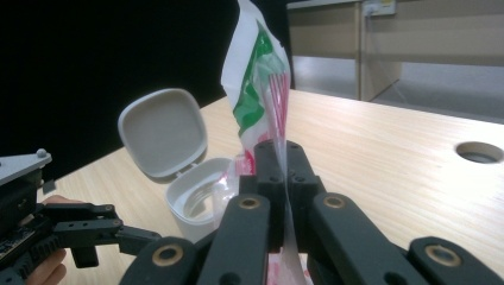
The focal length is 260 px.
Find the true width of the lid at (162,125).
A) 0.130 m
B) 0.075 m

B

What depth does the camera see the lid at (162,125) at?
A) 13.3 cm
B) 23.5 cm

B

